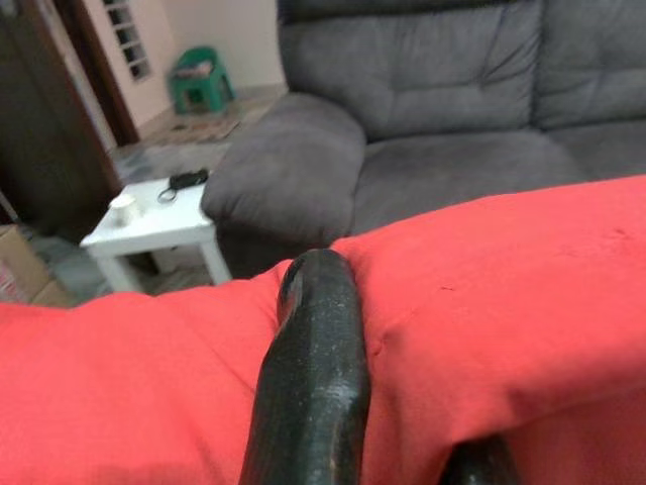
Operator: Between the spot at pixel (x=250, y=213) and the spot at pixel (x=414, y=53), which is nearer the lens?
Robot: spot at pixel (x=250, y=213)
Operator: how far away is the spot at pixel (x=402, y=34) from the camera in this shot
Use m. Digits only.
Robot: 1.051
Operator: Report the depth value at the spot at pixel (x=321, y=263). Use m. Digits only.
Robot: 0.082
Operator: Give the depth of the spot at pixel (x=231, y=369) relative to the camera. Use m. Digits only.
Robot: 0.091
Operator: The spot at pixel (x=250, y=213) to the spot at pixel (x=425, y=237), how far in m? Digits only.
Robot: 0.662
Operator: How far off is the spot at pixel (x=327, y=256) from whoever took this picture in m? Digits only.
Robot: 0.086
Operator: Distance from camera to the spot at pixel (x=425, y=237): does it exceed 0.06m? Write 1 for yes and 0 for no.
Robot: 1
